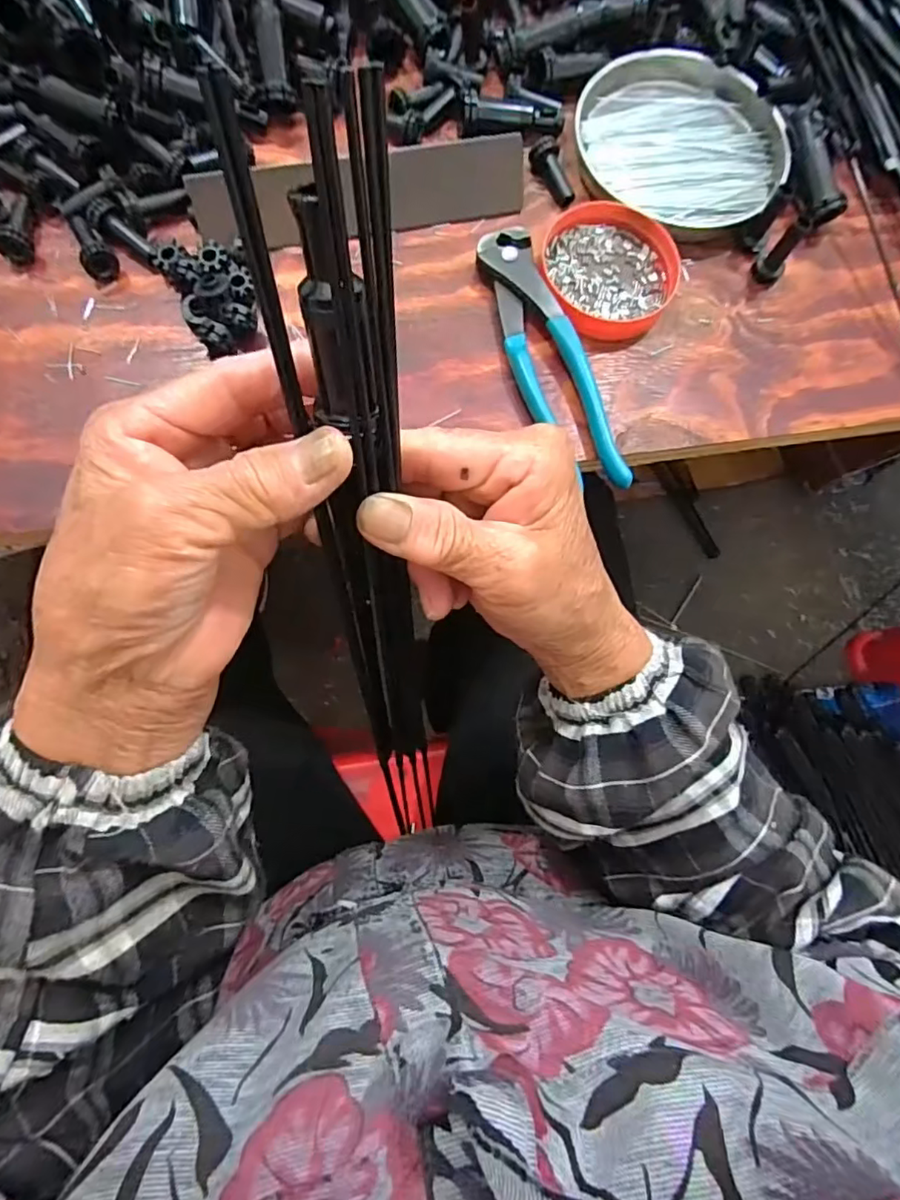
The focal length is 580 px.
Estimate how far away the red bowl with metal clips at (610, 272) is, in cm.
34.3
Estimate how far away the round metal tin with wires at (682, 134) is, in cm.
36.4
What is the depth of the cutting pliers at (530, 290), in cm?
32.5
